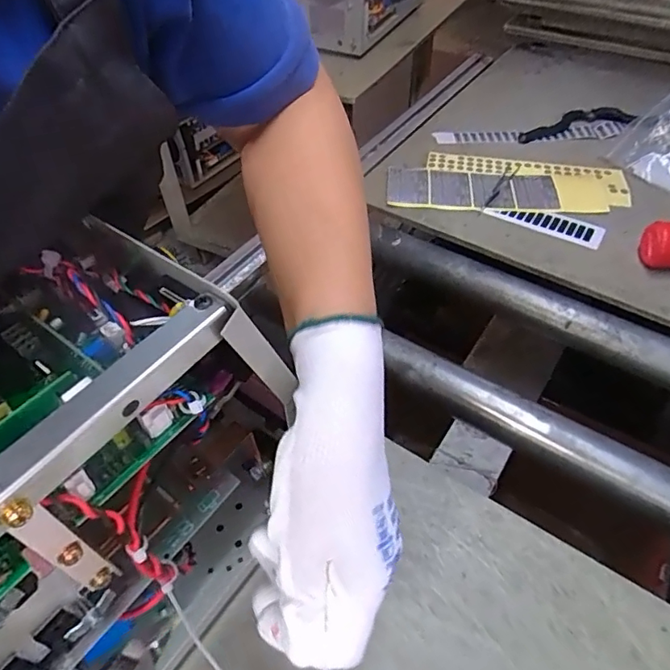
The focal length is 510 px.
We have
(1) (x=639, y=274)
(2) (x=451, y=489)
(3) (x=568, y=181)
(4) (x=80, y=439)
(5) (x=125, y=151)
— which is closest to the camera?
(4) (x=80, y=439)

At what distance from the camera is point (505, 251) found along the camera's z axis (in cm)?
60.9

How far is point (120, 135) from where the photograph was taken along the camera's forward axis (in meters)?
0.233

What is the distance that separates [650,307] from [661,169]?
0.244 metres

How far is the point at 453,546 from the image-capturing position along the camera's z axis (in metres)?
0.388

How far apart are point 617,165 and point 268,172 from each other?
0.582 meters

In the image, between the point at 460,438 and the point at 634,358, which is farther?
the point at 460,438

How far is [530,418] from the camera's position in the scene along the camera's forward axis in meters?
0.475

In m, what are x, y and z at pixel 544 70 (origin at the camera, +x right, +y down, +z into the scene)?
(0.404, -0.509, 0.971)

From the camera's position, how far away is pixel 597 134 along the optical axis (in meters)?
0.742

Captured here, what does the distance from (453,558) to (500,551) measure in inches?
1.41

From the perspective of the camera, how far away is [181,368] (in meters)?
0.217

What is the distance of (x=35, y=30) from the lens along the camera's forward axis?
0.185 metres

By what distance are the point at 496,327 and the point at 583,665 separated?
1.667ft

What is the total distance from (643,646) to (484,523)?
0.398 ft

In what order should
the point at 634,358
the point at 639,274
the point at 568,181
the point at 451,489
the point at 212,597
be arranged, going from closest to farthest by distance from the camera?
the point at 212,597, the point at 451,489, the point at 634,358, the point at 639,274, the point at 568,181

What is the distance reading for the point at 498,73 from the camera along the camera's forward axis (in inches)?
40.16

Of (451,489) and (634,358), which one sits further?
(634,358)

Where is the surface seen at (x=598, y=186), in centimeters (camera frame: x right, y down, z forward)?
(34.8, -19.6, 66.9)

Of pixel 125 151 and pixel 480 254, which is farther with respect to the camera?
pixel 480 254

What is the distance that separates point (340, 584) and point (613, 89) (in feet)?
3.342

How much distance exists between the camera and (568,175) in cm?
68.1

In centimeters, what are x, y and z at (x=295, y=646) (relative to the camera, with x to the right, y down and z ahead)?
(-1.8, 14.5, 24.4)
